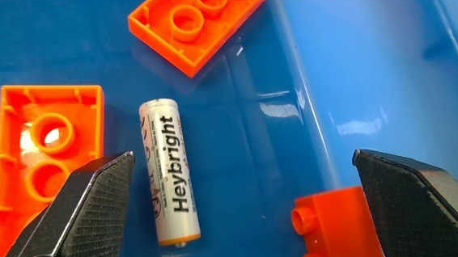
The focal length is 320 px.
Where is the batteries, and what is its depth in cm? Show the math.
Position in the image: (169, 171)
Opposite edges: (156, 100), (180, 242)
Size in pixels = √((180 − 156)² + (242 − 100)²) = 144 px
Actual size ≈ 4.9 cm
Distance = focal length × actual size / size in pixels = 320 × 4.9 / 144 = 10.9 cm
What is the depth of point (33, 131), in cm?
10.0
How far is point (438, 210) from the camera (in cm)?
6.4
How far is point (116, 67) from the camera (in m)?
0.12
